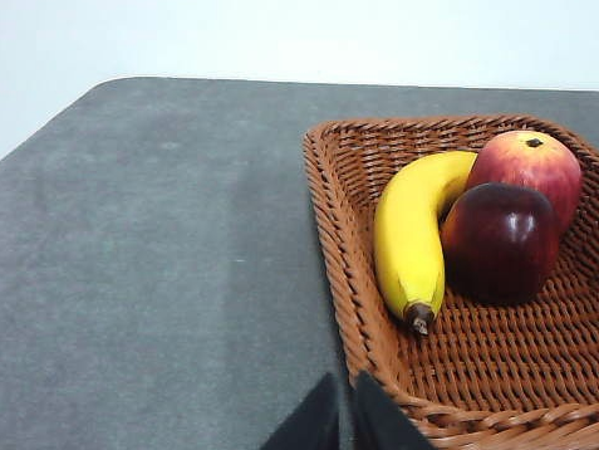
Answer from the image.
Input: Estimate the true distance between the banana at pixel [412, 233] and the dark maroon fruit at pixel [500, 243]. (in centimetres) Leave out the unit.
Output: 5.0
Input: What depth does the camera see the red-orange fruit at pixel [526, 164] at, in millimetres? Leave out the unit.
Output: 338
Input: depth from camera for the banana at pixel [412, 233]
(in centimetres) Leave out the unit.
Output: 32.3
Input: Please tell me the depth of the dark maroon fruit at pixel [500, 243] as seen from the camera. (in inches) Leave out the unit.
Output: 11.8
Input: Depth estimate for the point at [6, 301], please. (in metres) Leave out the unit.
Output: 0.357
